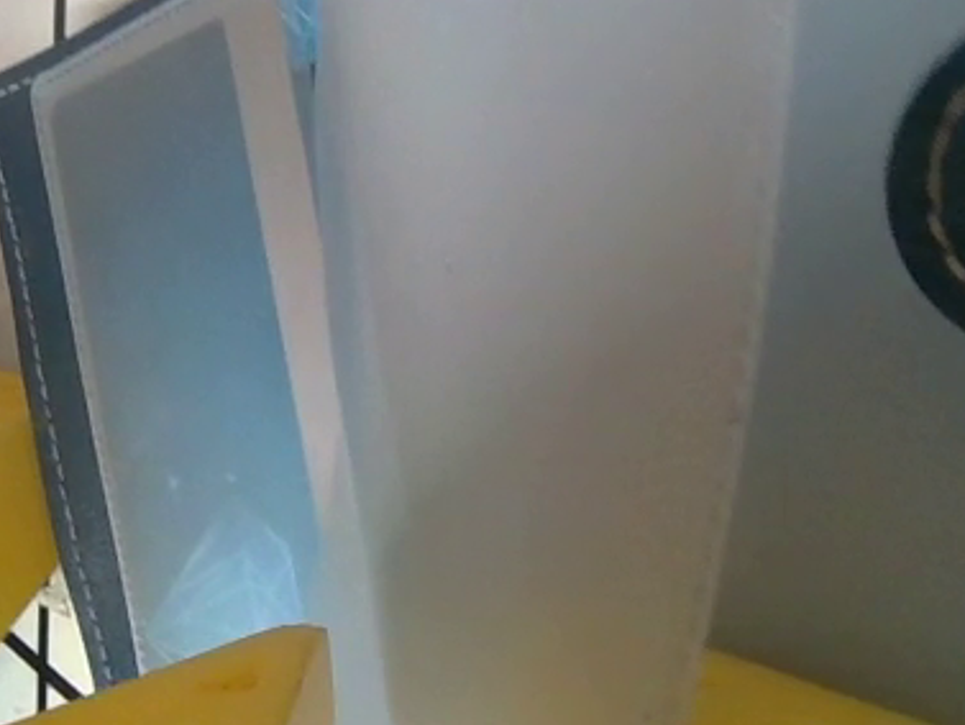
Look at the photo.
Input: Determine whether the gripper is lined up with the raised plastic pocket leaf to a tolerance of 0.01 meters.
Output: no
